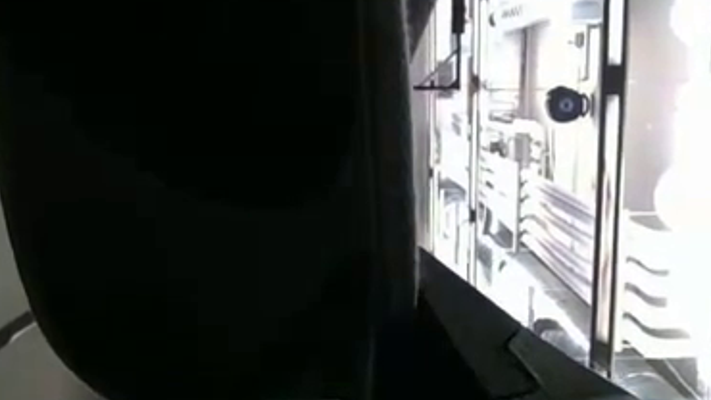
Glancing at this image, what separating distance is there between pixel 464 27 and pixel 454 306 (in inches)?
186.97

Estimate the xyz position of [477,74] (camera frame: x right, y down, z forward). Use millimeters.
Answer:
(913, -950, 4662)

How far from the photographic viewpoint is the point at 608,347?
3337mm

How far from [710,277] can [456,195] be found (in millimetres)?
2407

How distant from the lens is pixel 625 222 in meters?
3.24

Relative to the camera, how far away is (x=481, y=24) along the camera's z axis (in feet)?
14.94

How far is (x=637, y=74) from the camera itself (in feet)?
10.15

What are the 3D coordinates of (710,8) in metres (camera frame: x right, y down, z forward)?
(1.750, -0.947, 3.066)

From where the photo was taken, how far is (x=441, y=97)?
4809 millimetres

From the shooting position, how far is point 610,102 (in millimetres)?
3108

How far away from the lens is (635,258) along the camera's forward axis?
128.71 inches

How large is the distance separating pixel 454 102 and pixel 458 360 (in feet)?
15.86

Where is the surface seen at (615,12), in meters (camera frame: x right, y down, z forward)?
(1.263, -0.912, 3.007)

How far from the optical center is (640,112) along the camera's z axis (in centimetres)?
313.1

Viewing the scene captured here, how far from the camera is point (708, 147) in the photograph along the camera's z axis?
2660mm
